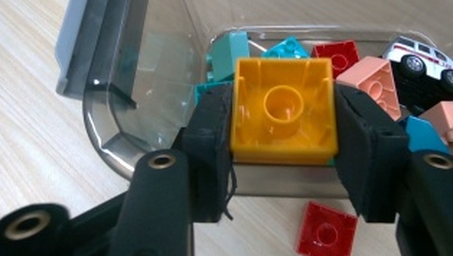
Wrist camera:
(1) If a divider were set up midway between the toy car and the small red square plastic brick seen at x=328, y=227, which compartment would the toy car end up in, from the camera's view: right or left?
A) left
B) right
Solution: B
(2) A vertical partition drawn in the image halfway between the toy car and the small red square plastic brick seen at x=328, y=227 splits the picture in two. Which part holds the toy car: right or left?
A) right
B) left
Solution: A
(3) Counting pixel rows from the top of the image, which of the small red square plastic brick seen at x=328, y=227 or the toy car has the lower row index?
A) the toy car
B) the small red square plastic brick
Solution: A
(4) If you rotated this photo by 180 degrees, would the toy car be the lower of the two, compared with the small red square plastic brick seen at x=328, y=227?
A) no
B) yes
Solution: B
